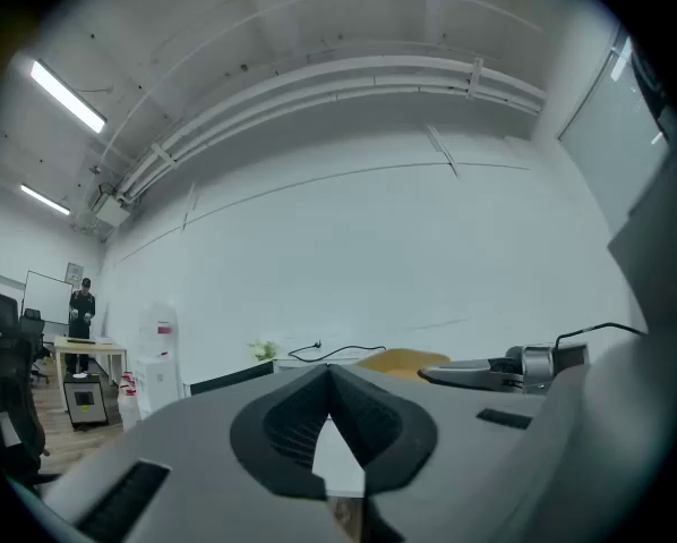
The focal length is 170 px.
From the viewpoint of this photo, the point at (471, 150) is 1.23 meters away.
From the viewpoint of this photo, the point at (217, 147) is 1.70 meters away.
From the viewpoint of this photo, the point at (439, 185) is 1.17 meters away.
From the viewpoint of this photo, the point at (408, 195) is 1.19 meters away.
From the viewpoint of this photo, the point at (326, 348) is 0.98 meters away.
